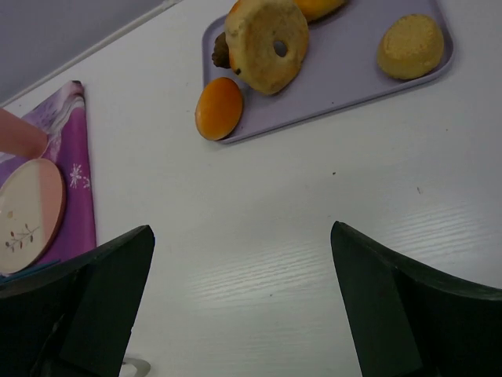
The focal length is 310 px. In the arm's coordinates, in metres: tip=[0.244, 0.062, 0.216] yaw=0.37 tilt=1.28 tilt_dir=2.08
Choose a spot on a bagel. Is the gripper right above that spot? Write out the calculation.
Bagel: pixel (266, 44)
Where the gripper would land: (331, 272)
Offset right in the image ≈ -0.031 m
Offset up in the image ≈ 0.247 m
Image right, in the arm's axes = (cos(yaw), sin(yaw)) = (cos(0.37), sin(0.37)) = (0.932, 0.362)
Image up, in the arm's axes = (-sin(yaw), cos(yaw)) = (-0.362, 0.932)
Move = offset right × image right + offset up × image up = -0.031 × (0.932, 0.362) + 0.247 × (-0.362, 0.932) = (-0.118, 0.219) m
New position = tip + move = (0.244, 0.062) + (-0.118, 0.219) = (0.126, 0.281) m
Distance to move = √((-0.118)² + 0.219²) = 0.249 m
Lined up (within 0.02 m)? 0.249 ≥ 0.02, so no
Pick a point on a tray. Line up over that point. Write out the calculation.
Tray: pixel (337, 69)
Where the gripper would land: (331, 272)
Offset right in the image ≈ 0.035 m
Offset up in the image ≈ 0.236 m
Image right, in the arm's axes = (cos(yaw), sin(yaw)) = (cos(0.37), sin(0.37)) = (0.932, 0.362)
Image up, in the arm's axes = (-sin(yaw), cos(yaw)) = (-0.362, 0.932)
Move = offset right × image right + offset up × image up = 0.035 × (0.932, 0.362) + 0.236 × (-0.362, 0.932) = (-0.053, 0.233) m
New position = tip + move = (0.244, 0.062) + (-0.053, 0.233) = (0.191, 0.295) m
Distance to move = √((-0.053)² + 0.233²) = 0.239 m
Lined up to begin with (within 0.02 m)? 0.239 ≥ 0.02, so no
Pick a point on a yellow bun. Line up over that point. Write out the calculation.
Yellow bun: pixel (411, 45)
Where the gripper would land: (331, 272)
Offset right in the image ≈ 0.112 m
Offset up in the image ≈ 0.209 m
Image right, in the arm's axes = (cos(yaw), sin(yaw)) = (cos(0.37), sin(0.37)) = (0.932, 0.362)
Image up, in the arm's axes = (-sin(yaw), cos(yaw)) = (-0.362, 0.932)
Move = offset right × image right + offset up × image up = 0.112 × (0.932, 0.362) + 0.209 × (-0.362, 0.932) = (0.029, 0.235) m
New position = tip + move = (0.244, 0.062) + (0.029, 0.235) = (0.273, 0.297) m
Distance to move = √(0.029² + 0.235²) = 0.237 m
Lined up to begin with (within 0.02 m)? 0.237 ≥ 0.02, so no
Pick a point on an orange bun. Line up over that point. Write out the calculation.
Orange bun: pixel (218, 107)
Where the gripper would land: (331, 272)
Offset right in the image ≈ -0.105 m
Offset up in the image ≈ 0.199 m
Image right, in the arm's axes = (cos(yaw), sin(yaw)) = (cos(0.37), sin(0.37)) = (0.932, 0.362)
Image up, in the arm's axes = (-sin(yaw), cos(yaw)) = (-0.362, 0.932)
Move = offset right × image right + offset up × image up = -0.105 × (0.932, 0.362) + 0.199 × (-0.362, 0.932) = (-0.170, 0.147) m
New position = tip + move = (0.244, 0.062) + (-0.170, 0.147) = (0.074, 0.209) m
Distance to move = √((-0.170)² + 0.147²) = 0.225 m
Lined up to begin with (within 0.02 m)? 0.225 ≥ 0.02, so no
